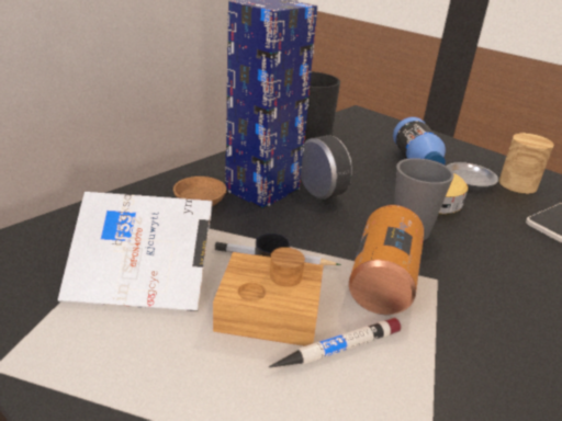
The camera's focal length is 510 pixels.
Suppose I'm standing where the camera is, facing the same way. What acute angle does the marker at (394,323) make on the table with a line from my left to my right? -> 26 degrees
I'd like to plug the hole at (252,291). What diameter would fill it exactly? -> 3 cm
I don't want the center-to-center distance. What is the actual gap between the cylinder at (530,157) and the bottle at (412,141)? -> 9 cm
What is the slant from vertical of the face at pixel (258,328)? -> 0 degrees
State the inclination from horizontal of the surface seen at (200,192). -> 1 degree
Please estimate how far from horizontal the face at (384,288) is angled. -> 90 degrees
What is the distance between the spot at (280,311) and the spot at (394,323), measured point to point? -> 11 cm
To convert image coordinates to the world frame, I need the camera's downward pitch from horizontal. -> 31 degrees
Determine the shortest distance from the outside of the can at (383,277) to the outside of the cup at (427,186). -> 3 cm
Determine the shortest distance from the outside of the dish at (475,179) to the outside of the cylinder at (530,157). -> 1 cm
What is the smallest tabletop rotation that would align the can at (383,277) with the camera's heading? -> 15 degrees
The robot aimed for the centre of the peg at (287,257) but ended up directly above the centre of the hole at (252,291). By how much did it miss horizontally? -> 4 cm
